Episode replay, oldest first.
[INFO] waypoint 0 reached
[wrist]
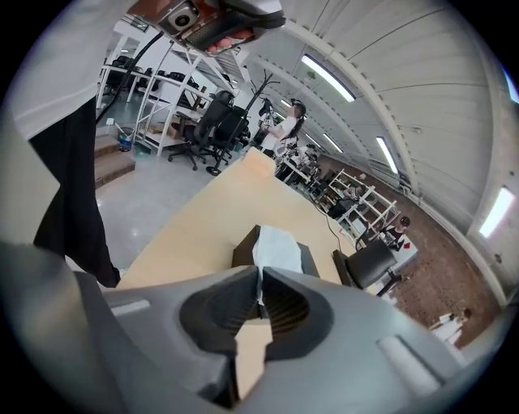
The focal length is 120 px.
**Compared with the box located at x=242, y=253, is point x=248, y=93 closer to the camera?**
no

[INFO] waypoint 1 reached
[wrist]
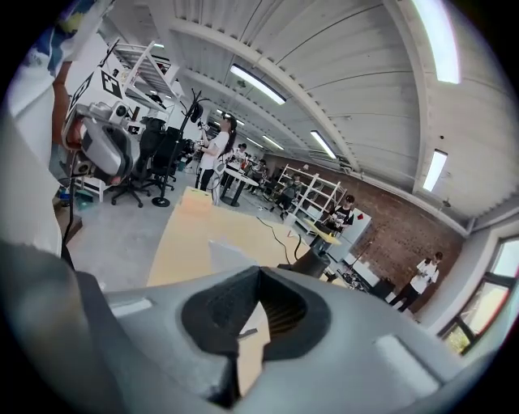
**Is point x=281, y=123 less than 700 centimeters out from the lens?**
yes

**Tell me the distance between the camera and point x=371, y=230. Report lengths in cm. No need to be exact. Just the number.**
273

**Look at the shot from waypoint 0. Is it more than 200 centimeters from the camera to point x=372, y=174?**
yes

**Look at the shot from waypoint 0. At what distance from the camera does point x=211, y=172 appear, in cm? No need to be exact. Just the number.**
184

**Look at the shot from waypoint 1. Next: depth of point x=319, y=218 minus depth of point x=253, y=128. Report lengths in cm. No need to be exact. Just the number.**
-75

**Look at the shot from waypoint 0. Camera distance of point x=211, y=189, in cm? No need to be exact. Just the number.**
29

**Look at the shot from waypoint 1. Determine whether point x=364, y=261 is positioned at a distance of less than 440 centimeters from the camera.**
yes

